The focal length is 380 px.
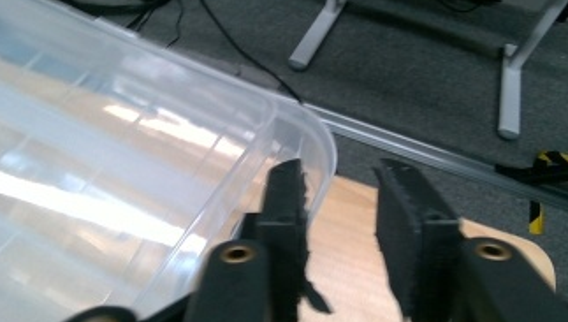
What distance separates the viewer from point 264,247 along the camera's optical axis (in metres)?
0.072

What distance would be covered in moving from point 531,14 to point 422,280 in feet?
6.776

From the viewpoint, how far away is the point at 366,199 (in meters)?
0.345

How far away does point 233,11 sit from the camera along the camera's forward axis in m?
1.538

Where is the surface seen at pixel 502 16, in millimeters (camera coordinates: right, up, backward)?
(978, 647, -1647)

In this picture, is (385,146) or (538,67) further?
(538,67)

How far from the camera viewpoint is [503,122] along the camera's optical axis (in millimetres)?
1248

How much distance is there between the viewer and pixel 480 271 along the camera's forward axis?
62 mm

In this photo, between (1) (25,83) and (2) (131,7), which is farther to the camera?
(2) (131,7)

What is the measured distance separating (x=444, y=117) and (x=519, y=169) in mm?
297

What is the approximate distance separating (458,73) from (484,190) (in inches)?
20.22

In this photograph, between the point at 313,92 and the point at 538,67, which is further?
the point at 538,67

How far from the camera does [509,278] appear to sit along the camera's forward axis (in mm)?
60

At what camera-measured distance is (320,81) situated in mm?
1360

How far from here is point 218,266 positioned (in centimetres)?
6.7

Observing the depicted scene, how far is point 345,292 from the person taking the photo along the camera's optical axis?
0.297 meters

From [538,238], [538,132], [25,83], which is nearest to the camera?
[25,83]

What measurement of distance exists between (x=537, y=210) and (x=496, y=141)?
0.261 metres

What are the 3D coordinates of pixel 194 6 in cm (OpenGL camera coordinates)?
(-35.0, 61.1, -153.6)

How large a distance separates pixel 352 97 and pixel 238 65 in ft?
1.376

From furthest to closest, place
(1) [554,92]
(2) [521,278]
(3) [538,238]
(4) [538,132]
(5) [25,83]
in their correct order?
(1) [554,92] > (4) [538,132] > (3) [538,238] > (5) [25,83] > (2) [521,278]

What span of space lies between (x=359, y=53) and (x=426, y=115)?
35.9cm

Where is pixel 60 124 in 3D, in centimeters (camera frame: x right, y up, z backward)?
(-14.6, 2.4, -26.1)
